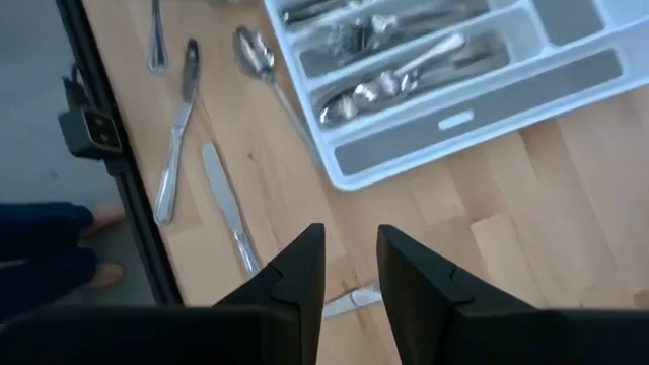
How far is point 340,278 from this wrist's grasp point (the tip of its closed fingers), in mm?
272

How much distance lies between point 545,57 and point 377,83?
0.178 m

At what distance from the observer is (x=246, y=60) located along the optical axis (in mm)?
370

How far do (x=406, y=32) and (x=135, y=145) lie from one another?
0.336 meters

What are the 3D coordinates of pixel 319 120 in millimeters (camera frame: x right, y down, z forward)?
(-5, -68, 360)

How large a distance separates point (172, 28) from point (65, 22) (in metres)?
0.129

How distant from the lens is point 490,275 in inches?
14.45

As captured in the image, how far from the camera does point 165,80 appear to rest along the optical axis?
384 millimetres

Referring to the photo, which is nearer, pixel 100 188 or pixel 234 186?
pixel 234 186

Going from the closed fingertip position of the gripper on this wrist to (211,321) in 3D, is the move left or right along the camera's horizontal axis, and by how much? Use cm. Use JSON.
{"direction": "left", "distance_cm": 2.2}

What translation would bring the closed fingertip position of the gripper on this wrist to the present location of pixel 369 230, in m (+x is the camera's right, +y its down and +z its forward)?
(0.040, 0.035, 0.261)

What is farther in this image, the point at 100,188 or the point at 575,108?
the point at 100,188

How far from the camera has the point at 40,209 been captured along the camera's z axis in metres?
0.972

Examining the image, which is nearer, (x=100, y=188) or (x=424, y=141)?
(x=424, y=141)

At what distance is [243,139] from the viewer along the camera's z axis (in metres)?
0.378

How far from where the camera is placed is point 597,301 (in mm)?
368

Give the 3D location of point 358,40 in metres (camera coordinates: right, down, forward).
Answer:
(0.038, -0.160, 0.368)

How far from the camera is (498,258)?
0.368 metres

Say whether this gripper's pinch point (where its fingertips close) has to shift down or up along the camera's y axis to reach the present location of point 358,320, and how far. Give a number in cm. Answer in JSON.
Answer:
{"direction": "down", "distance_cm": 13.4}

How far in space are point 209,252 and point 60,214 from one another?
943mm

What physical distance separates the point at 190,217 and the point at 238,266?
7.8cm

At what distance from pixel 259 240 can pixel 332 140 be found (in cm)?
13.8

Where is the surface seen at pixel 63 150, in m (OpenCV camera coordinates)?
(-0.946, -0.117, 1.184)

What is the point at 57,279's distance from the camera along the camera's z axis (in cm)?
94.8

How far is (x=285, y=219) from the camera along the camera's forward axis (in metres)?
0.371
